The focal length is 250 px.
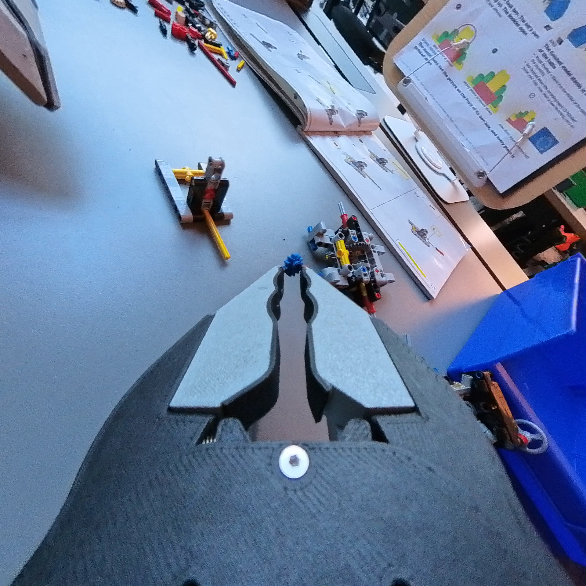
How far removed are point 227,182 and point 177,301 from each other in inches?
3.45

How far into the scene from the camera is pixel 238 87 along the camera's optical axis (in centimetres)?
28.7

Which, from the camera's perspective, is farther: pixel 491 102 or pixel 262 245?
pixel 491 102

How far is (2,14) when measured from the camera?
0.345ft

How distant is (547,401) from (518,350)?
0.228 m

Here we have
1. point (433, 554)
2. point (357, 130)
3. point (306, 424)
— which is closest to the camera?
point (433, 554)

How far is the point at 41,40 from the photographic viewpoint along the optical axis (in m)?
0.125

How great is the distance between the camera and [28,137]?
5.84 inches

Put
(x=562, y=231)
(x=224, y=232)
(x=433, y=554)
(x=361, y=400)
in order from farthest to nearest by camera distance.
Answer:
(x=562, y=231) > (x=224, y=232) > (x=361, y=400) > (x=433, y=554)

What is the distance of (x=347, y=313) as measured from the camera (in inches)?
3.84

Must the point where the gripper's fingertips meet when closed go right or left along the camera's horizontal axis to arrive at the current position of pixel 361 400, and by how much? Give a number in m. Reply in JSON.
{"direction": "right", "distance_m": 0.019}

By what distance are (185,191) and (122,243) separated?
6.5cm

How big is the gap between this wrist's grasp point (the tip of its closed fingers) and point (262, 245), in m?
0.061

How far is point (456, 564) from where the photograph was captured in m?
0.038

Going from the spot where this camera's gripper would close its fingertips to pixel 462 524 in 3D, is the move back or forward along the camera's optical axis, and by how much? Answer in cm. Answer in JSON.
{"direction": "back", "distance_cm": 11.1}

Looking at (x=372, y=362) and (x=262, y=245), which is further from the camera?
(x=262, y=245)

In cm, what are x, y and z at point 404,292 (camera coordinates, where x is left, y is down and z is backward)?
(-12.5, 0.0, -27.5)

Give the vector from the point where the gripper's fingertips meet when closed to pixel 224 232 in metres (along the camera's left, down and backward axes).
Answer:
(0.052, -0.033, -0.037)

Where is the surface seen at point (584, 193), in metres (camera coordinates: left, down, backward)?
(-1.626, -0.555, -1.372)

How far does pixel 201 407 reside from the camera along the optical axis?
6.4 centimetres

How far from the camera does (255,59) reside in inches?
12.49

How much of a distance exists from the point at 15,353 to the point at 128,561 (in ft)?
0.389

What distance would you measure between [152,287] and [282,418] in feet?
0.367

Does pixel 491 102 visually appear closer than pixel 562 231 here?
Yes

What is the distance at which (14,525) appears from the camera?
88 mm

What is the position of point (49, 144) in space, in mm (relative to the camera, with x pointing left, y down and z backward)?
(151, -93, -153)

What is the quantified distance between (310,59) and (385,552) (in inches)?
22.63
